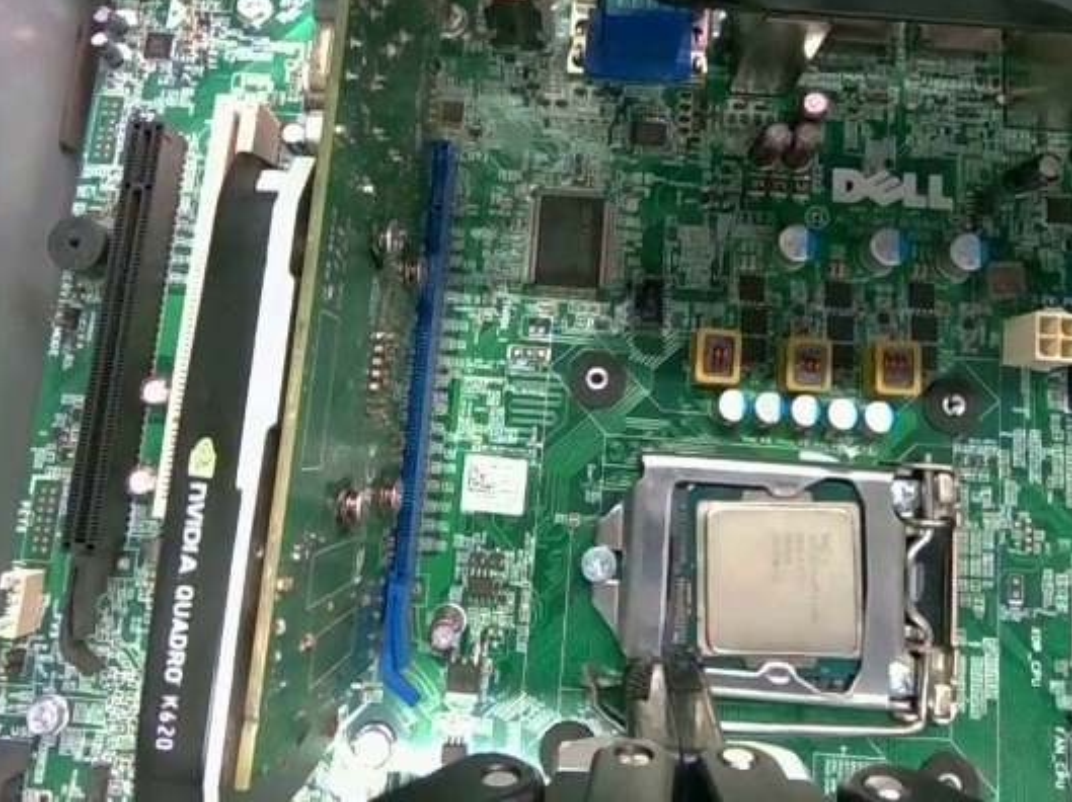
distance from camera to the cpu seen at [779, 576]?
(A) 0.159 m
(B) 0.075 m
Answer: (A)
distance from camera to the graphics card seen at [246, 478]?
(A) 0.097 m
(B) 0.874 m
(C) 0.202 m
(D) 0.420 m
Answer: (A)
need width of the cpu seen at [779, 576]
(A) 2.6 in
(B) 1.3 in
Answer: (B)
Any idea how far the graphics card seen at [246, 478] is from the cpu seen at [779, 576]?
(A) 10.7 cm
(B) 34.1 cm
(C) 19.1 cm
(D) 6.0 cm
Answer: (A)
